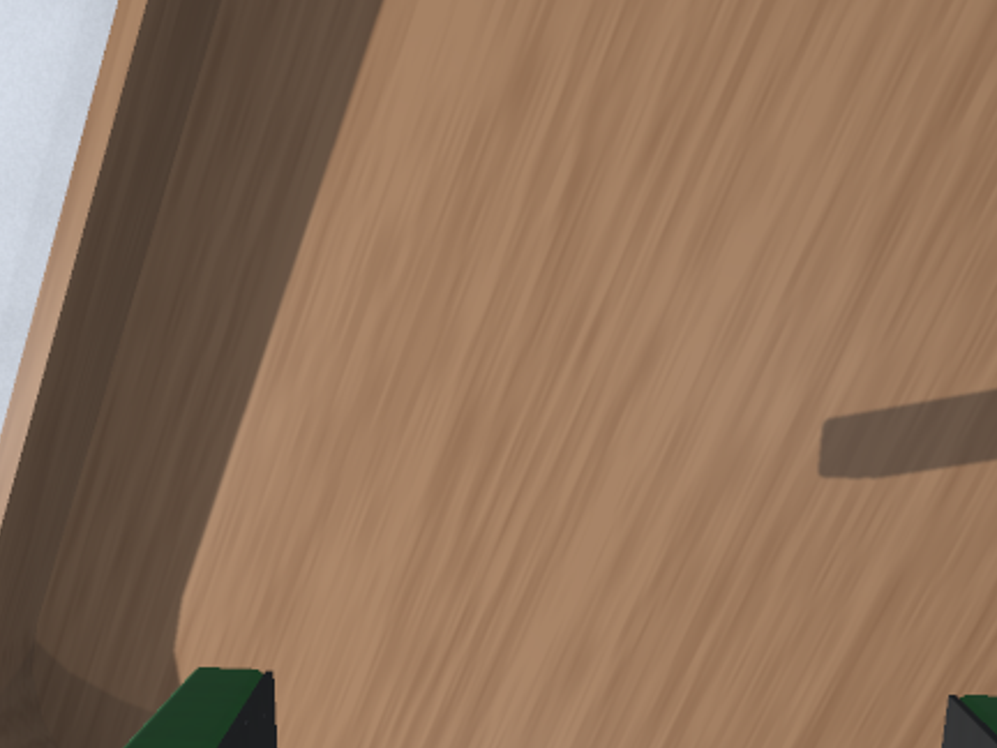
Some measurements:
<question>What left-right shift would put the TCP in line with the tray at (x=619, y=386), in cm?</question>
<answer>right by 0.9 cm</answer>
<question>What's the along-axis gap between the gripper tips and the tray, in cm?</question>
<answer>6.0 cm</answer>
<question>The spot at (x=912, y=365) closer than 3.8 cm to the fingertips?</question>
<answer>no</answer>
